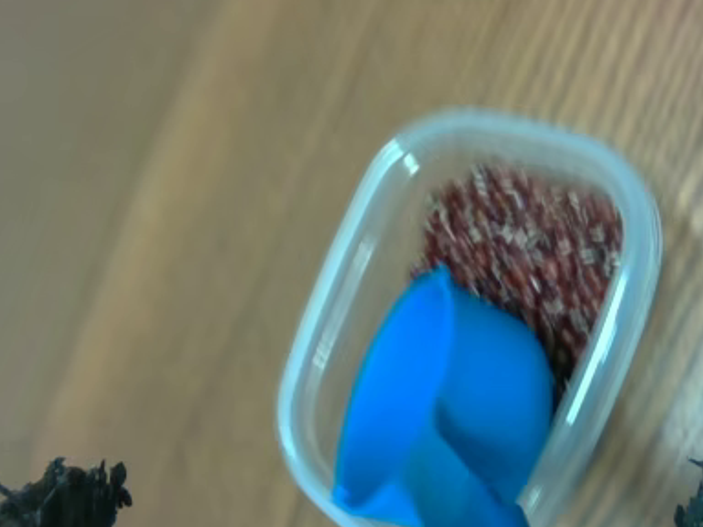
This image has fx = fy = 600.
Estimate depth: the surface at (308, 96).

The camera sees the surface at (308, 96) at a depth of 0.382 m.

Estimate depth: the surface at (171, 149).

The camera sees the surface at (171, 149) at a depth of 0.457 m.

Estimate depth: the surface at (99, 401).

The camera sees the surface at (99, 401) at a depth of 0.441 m.

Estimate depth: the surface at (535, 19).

The camera sees the surface at (535, 19) at a depth of 0.295 m.

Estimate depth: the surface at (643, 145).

The camera sees the surface at (643, 145) at a depth of 0.249 m.

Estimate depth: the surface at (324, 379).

The camera sees the surface at (324, 379) at a depth of 0.242 m.

